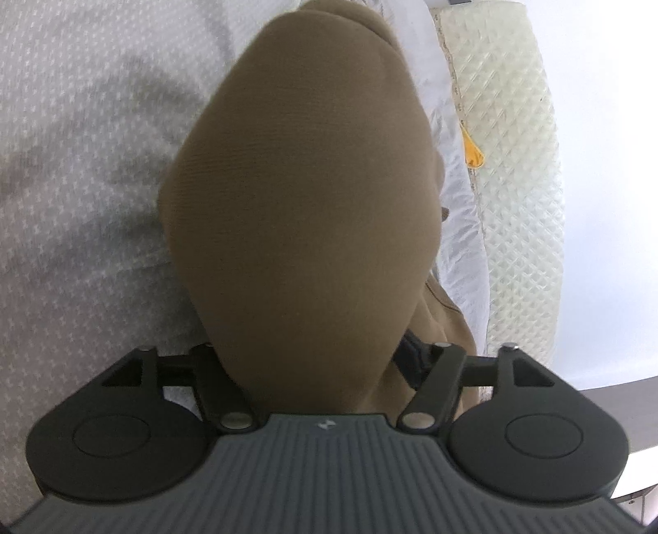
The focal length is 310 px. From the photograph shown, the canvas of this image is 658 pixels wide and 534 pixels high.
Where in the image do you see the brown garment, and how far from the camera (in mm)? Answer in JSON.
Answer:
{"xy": [300, 214], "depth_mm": 71}

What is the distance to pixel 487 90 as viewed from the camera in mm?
839

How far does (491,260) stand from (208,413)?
1234 millimetres

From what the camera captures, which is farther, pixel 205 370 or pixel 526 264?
pixel 526 264

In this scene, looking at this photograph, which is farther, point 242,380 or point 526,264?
point 526,264

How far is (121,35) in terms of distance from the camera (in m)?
0.097

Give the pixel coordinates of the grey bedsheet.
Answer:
[82, 164]

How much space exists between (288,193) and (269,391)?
0.177 ft

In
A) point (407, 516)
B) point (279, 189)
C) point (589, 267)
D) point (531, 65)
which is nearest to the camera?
point (407, 516)

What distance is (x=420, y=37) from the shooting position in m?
0.569

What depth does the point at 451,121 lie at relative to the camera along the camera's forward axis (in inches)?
27.93

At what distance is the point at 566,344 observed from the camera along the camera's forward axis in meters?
1.197

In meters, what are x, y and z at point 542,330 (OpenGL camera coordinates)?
(0.971, -0.322, -1.146)

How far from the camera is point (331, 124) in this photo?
2.71 inches

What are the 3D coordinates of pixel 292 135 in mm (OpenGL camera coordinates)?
(-9, 29, -68)

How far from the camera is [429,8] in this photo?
785mm

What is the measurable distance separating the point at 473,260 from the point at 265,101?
0.843 metres

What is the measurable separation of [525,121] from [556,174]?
225 mm

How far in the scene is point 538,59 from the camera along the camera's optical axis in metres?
0.719
